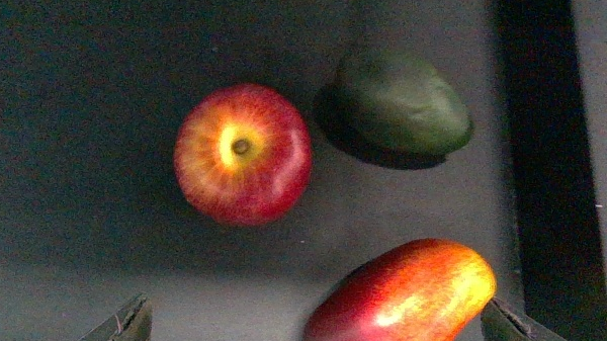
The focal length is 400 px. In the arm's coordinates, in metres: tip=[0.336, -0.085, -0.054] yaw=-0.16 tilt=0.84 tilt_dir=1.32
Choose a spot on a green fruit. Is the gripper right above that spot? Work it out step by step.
Green fruit: at (404, 102)
Going straight down, the gripper lands at: (268, 334)
Gap right in the image ≈ 0.073 m
Gap up in the image ≈ 0.131 m
Image right, in the arm's axes = (cos(yaw), sin(yaw)) = (cos(-0.16), sin(-0.16)) = (0.987, -0.159)
Image up, in the arm's axes = (-sin(yaw), cos(yaw)) = (0.159, 0.987)
Move = gap right × image right + gap up × image up = 0.073 × (0.987, -0.159) + 0.131 × (0.159, 0.987) = (0.093, 0.118) m
New position = tip + move = (0.336, -0.085) + (0.093, 0.118) = (0.429, 0.033) m
Length of the move = √(0.093² + 0.118²) = 0.150 m
Lined up (within 0.02 m)? 0.150 ≥ 0.02, so no
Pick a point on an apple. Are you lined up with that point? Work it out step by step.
Apple: at (243, 153)
Going straight down, the gripper lands at: (268, 334)
Gap right in the image ≈ -0.020 m
Gap up in the image ≈ 0.084 m
Image right, in the arm's axes = (cos(yaw), sin(yaw)) = (cos(-0.16), sin(-0.16)) = (0.987, -0.159)
Image up, in the arm's axes = (-sin(yaw), cos(yaw)) = (0.159, 0.987)
Move = gap right × image right + gap up × image up = -0.020 × (0.987, -0.159) + 0.084 × (0.159, 0.987) = (-0.006, 0.086) m
New position = tip + move = (0.336, -0.085) + (-0.006, 0.086) = (0.330, 0.001) m
Length of the move = √((-0.006)² + 0.086²) = 0.086 m
Lined up (within 0.02 m)? 0.086 ≥ 0.02, so no
